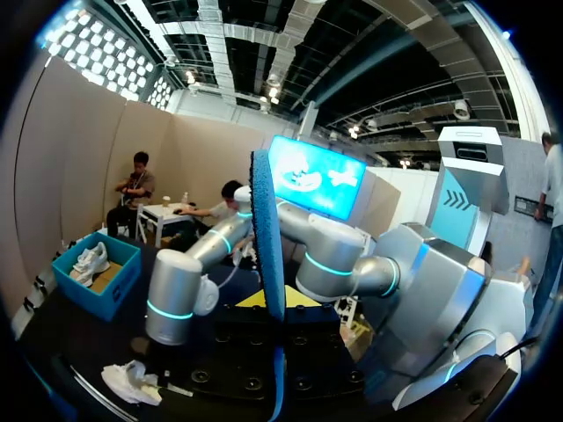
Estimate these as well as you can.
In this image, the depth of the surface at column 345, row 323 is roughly 1.87 metres.
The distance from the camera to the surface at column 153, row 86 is 3.96 metres.
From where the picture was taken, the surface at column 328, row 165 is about 1.84 metres away.
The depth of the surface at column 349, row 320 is 1.90 metres.
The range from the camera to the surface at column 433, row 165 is 5.22 metres.
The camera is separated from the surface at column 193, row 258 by 0.33 metres.
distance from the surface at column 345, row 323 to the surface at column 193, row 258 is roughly 2.18 metres
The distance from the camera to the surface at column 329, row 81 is 4.21 metres.
